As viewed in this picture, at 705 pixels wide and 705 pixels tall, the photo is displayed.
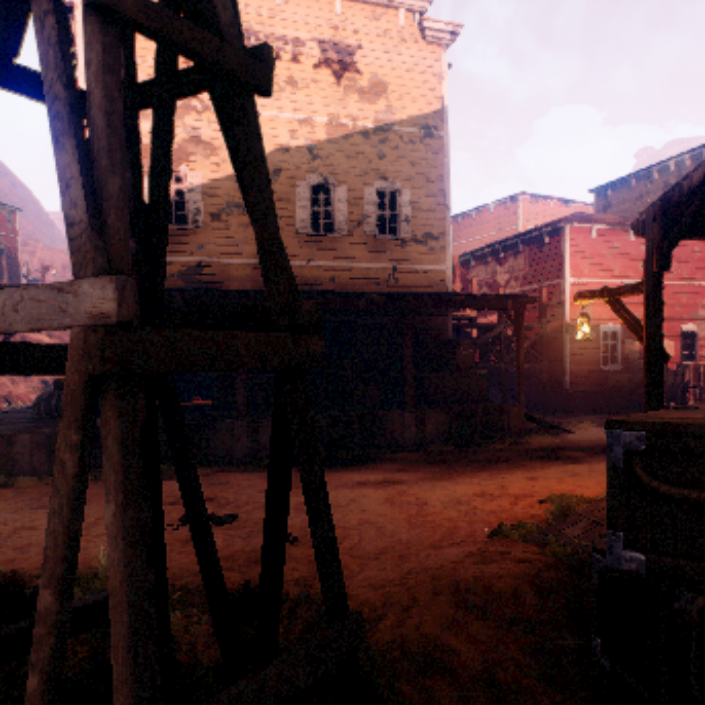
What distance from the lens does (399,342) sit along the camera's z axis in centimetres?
1988

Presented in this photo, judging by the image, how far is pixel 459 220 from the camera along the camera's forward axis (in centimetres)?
5169

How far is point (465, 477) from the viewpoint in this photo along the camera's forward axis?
1167 cm

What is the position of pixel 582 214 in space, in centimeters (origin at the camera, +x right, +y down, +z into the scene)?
(917, -531, 2588)

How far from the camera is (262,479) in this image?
40.1 ft

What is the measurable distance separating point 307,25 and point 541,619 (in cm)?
1847

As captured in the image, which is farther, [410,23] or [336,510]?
[410,23]

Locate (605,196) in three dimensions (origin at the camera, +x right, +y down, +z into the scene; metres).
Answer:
(13.45, -8.08, 34.63)

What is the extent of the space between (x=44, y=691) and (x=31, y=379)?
1200 inches

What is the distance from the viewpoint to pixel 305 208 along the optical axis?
62.6 ft

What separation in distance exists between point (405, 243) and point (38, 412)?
1093cm

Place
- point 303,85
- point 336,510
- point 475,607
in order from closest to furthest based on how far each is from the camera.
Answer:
point 475,607 < point 336,510 < point 303,85

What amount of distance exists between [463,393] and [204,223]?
8335mm

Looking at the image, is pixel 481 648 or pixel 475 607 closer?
pixel 481 648

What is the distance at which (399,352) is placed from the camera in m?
19.9

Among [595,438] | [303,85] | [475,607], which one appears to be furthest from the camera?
[303,85]

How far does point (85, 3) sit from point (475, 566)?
4.54 metres

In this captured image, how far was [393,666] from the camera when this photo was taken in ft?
13.7

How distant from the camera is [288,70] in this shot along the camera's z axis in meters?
19.2

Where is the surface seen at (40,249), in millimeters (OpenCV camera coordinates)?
(-30851, -9822, 69900)

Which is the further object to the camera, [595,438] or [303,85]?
[303,85]

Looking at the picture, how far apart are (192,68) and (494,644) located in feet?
13.4

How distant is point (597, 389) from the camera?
24.2m
